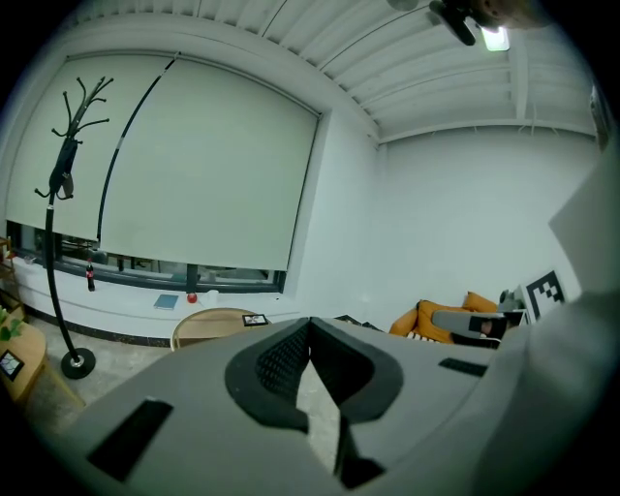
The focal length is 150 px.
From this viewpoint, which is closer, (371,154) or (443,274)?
(443,274)

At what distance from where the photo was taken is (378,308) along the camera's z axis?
1.753 m

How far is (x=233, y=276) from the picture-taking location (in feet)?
5.377

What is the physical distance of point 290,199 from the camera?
1.433m

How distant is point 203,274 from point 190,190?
0.953 metres

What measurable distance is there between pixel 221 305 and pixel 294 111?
2.067m

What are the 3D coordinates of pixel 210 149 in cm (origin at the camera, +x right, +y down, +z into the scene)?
(-82.4, -80.3, 92.8)

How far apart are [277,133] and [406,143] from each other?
5.782 feet

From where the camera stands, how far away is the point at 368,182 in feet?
6.078

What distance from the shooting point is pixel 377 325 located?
171.5cm

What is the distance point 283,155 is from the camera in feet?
4.294

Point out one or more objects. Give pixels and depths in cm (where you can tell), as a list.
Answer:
- table (208,325): 76.8 cm
- black coat stand (59,194)

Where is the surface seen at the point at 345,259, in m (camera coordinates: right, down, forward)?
(0.415, 0.143, 1.753)

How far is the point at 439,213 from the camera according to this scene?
1.322 metres

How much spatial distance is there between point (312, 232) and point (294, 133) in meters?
1.098

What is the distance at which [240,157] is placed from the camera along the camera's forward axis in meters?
1.086

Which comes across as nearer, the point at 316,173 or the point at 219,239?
the point at 219,239

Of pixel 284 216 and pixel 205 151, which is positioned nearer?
pixel 205 151
